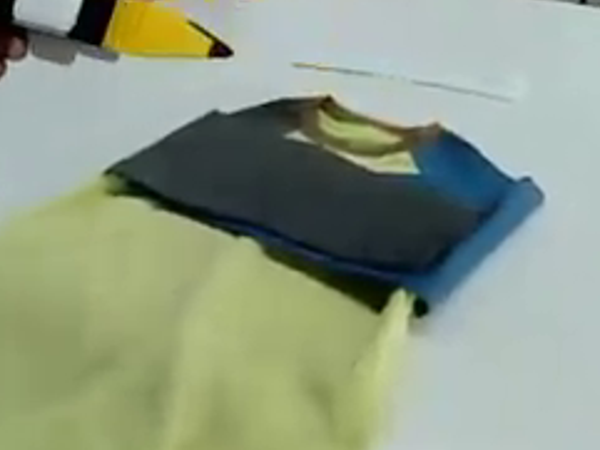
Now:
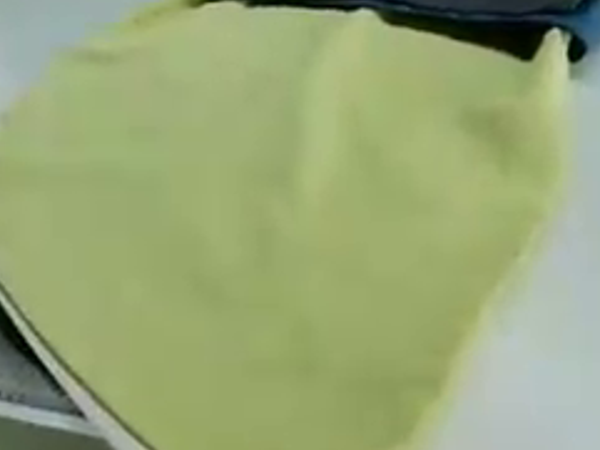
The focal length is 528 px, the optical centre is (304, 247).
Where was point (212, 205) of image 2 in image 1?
[94, 438]
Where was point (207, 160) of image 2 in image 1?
[95, 392]
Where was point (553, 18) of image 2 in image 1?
[403, 277]
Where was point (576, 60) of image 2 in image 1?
[421, 316]
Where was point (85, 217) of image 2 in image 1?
out of view
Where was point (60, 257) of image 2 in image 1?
out of view
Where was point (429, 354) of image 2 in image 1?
out of view
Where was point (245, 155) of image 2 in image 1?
[124, 394]
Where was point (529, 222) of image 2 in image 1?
out of view
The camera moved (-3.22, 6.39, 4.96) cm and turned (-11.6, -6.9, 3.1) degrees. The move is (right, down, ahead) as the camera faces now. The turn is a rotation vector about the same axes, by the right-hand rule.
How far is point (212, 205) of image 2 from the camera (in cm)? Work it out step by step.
In image 1: (94, 438)
Lens distortion: too large to triangulate
Depth ~ 20.2 cm
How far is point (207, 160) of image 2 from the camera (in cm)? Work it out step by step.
In image 1: (95, 392)
Lens distortion: too large to triangulate
Depth ~ 22.2 cm
